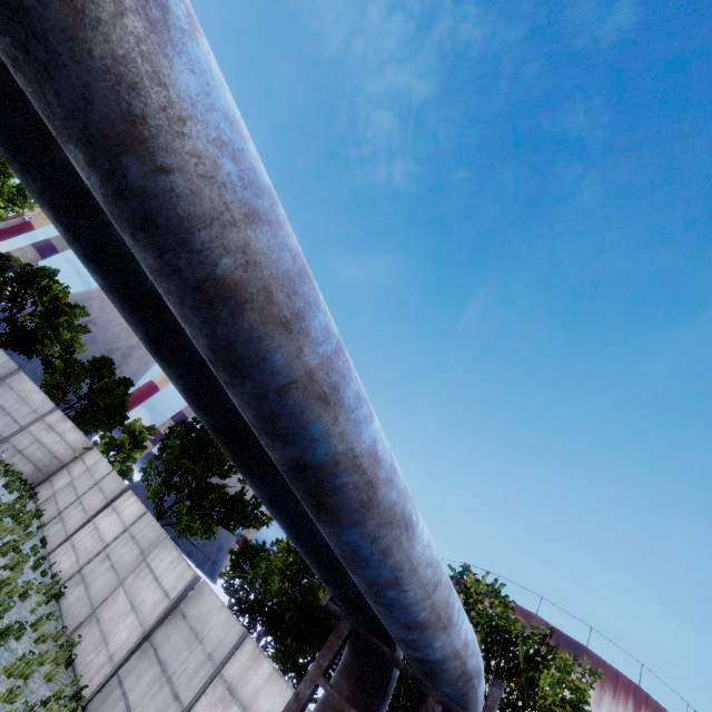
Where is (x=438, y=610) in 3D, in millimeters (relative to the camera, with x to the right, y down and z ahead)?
(547, 1678, 2350)

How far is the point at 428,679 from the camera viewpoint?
2729 millimetres

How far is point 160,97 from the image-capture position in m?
1.02

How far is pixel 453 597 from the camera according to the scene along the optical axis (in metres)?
2.54

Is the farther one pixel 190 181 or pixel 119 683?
pixel 119 683

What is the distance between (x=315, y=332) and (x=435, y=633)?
229 cm

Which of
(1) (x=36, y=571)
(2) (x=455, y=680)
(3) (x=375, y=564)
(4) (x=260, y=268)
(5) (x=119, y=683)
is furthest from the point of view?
(1) (x=36, y=571)

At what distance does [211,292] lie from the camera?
49.0 inches

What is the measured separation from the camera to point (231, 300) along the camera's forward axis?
1.27m

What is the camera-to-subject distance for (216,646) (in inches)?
368

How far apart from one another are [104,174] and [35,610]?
15.7 m

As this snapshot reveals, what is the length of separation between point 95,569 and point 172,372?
655 inches

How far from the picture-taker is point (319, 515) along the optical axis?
6.09 feet

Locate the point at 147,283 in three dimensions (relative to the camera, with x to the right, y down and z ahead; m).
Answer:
(-1.06, -0.37, 1.81)

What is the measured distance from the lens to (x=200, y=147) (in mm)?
1099

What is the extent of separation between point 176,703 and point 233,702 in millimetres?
1628

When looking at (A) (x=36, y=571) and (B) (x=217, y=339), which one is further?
(A) (x=36, y=571)

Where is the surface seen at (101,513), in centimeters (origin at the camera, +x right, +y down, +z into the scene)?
(-1185, 734, 1659)

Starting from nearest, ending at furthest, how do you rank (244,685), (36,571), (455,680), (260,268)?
(260,268), (455,680), (244,685), (36,571)

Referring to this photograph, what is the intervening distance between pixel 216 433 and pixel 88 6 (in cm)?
197

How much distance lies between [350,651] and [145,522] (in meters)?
14.8

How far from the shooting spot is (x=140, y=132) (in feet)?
3.38

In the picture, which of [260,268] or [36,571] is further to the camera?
[36,571]
